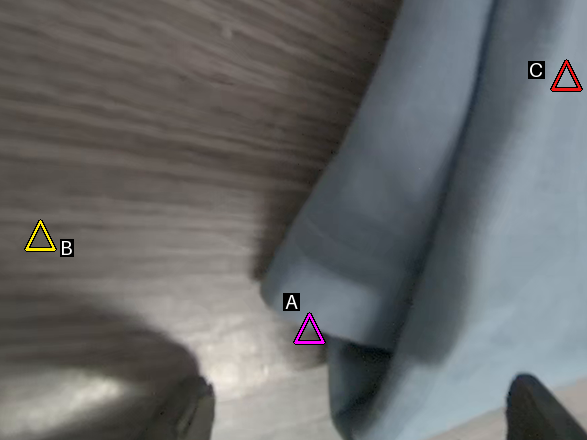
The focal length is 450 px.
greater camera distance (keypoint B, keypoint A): Keypoint A
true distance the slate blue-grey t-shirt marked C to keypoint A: 8.0 cm
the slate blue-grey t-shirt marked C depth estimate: 9.1 cm
